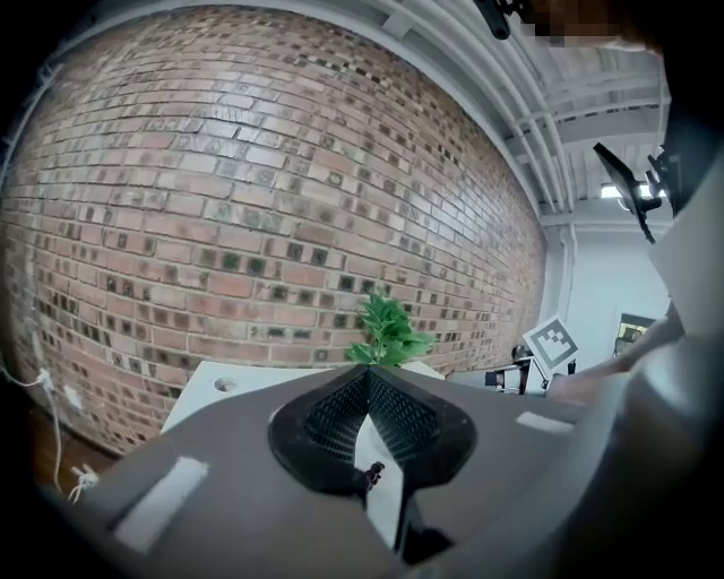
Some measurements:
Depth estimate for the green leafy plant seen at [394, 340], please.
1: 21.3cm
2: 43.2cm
2
